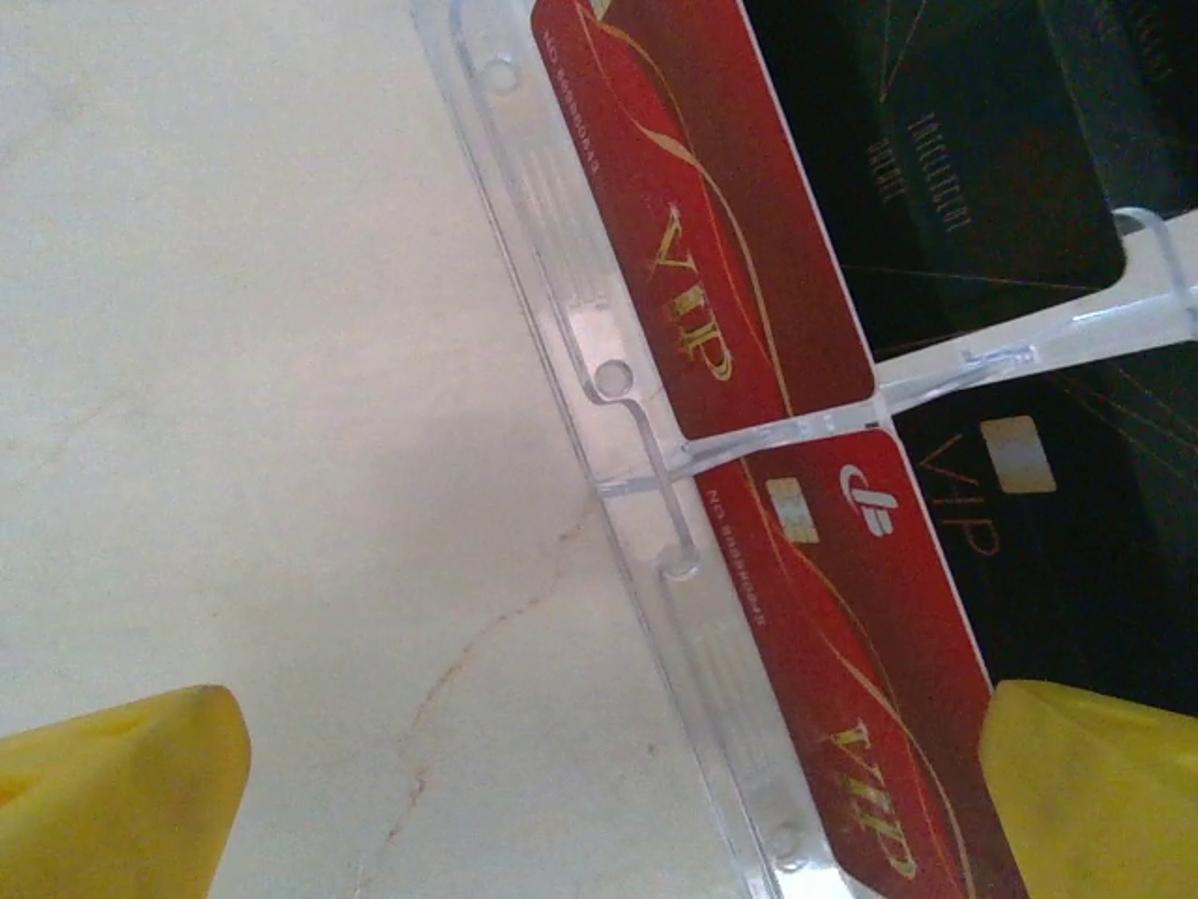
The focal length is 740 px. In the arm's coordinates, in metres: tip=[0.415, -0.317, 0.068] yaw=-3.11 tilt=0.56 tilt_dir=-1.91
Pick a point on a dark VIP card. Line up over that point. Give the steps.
Dark VIP card: pixel (1058, 478)
Spot straight below the gripper: (558, 652)
Offset right in the image ≈ 0.057 m
Offset up in the image ≈ 0.030 m
Image right, in the arm's axes = (cos(yaw), sin(yaw)) = (cos(-3.11), sin(-3.11)) = (-1.000, -0.032)
Image up, in the arm's axes = (-sin(yaw), cos(yaw)) = (0.032, -1.000)
Move = offset right · image right + offset up · image up = 0.057 · (-1.000, -0.032) + 0.030 · (0.032, -1.000) = (-0.056, -0.032) m
Goal = tip + move = (0.415, -0.317) + (-0.056, -0.032) = (0.359, -0.349) m
Length of the move = √((-0.056)² + (-0.032)²) = 0.064 m
Already lined up (within 0.02 m)? 0.064 ≥ 0.02, so no
